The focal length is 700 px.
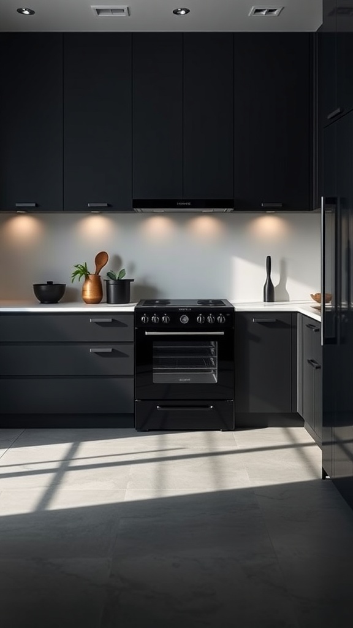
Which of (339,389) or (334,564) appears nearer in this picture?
(334,564)

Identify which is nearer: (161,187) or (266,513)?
(266,513)

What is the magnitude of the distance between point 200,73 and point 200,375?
211 cm

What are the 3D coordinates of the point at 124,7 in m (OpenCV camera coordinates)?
(-0.33, -1.93, 4.39)

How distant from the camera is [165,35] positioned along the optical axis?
192 inches

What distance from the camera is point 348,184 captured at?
10.4ft

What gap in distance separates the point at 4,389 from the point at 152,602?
8.80 ft

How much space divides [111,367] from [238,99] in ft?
6.81

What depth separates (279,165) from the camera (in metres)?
4.93

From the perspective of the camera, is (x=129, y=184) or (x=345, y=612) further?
(x=129, y=184)

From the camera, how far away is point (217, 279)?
5.38m

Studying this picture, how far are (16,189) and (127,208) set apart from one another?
795mm

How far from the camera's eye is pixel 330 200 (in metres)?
3.44

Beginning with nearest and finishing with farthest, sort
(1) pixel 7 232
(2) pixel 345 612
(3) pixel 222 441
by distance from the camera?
(2) pixel 345 612, (3) pixel 222 441, (1) pixel 7 232

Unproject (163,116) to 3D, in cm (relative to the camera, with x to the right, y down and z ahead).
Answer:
(-9, -139, 493)

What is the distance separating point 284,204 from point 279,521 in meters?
2.48

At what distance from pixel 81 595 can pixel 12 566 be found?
1.27 ft

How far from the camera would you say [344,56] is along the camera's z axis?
322 centimetres

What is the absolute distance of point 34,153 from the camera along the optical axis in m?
4.94

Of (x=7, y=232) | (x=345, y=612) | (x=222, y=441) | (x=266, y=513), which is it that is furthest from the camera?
(x=7, y=232)

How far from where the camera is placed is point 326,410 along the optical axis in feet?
12.0

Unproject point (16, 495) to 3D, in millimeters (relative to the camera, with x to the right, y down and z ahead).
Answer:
(-800, 911, 3502)

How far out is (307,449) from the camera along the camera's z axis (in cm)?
435
